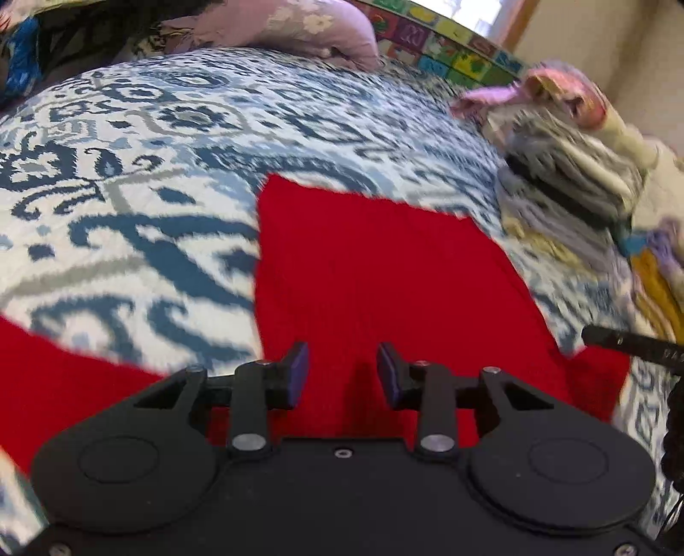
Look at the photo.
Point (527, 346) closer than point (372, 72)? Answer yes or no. Yes
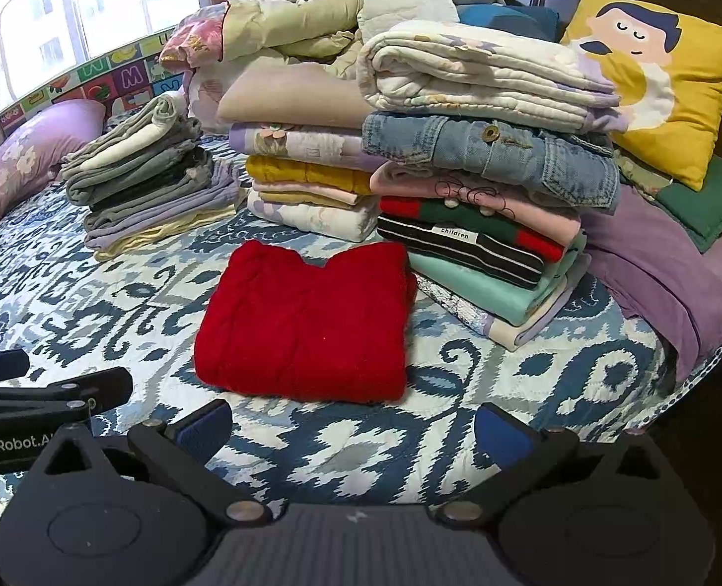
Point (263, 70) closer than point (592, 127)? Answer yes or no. No
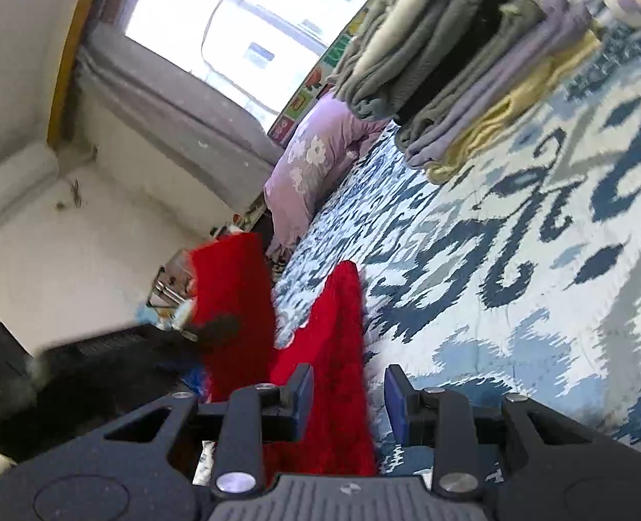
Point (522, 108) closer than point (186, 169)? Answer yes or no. Yes
